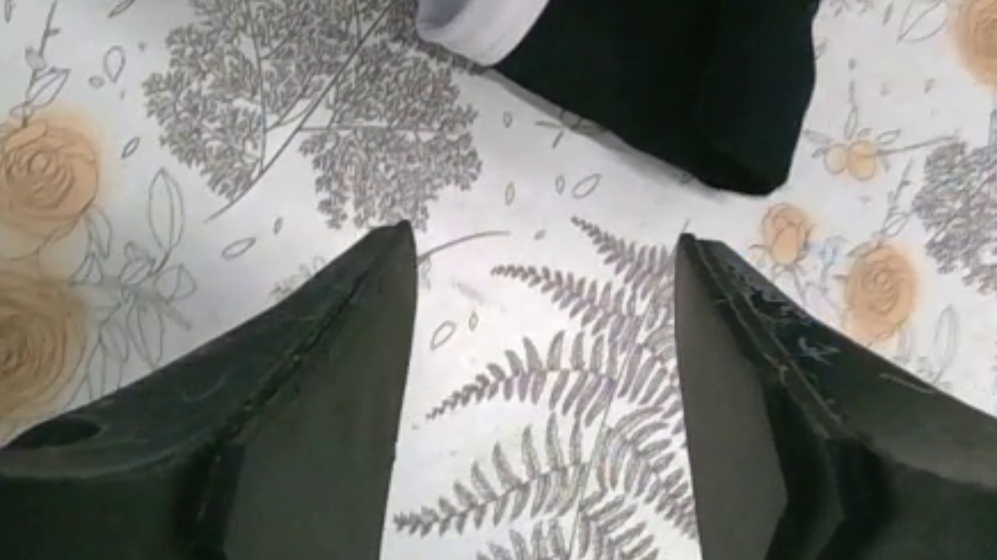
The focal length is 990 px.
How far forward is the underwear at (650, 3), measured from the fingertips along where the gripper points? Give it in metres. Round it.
About 0.13 metres.

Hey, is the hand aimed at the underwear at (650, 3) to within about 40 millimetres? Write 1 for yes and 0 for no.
0

